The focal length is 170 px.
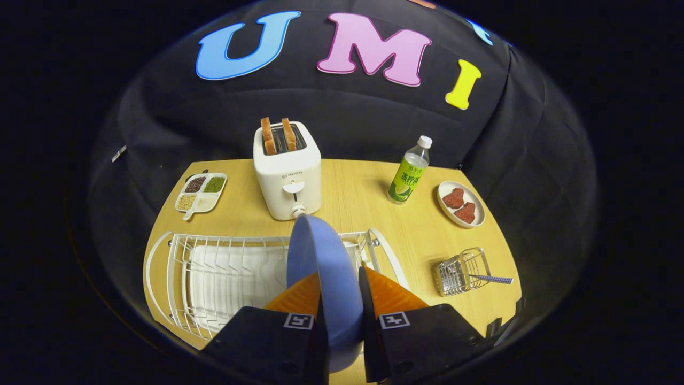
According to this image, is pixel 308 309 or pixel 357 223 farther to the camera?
pixel 357 223

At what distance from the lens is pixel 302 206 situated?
347mm

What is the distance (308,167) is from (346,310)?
257mm

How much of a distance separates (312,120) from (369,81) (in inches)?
8.94

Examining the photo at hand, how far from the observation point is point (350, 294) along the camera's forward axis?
0.085 m

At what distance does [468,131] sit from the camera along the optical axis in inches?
25.58

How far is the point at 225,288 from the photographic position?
22.5cm

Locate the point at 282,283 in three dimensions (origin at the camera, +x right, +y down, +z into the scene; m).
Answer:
(-0.117, 0.174, 0.268)

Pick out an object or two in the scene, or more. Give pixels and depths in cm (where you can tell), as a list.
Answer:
- spoon (491, 278)
- white toaster (287, 176): 27.8 cm
- blue plate (323, 267): 9.5 cm
- wooden table (352, 192): 47.5 cm
- wire basket (460, 271)
- white wire dish rack (214, 272)

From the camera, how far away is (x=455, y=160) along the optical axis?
807mm

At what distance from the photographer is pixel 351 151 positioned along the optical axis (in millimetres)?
618

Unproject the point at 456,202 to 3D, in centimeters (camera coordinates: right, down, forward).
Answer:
(34.6, 1.2, 48.1)

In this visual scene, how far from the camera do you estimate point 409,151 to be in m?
0.364

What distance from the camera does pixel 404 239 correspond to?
0.391 m

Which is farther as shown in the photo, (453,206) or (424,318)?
(453,206)

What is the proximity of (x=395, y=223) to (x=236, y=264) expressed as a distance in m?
0.377

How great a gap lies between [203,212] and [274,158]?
0.261 m

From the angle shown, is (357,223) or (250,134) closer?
(357,223)
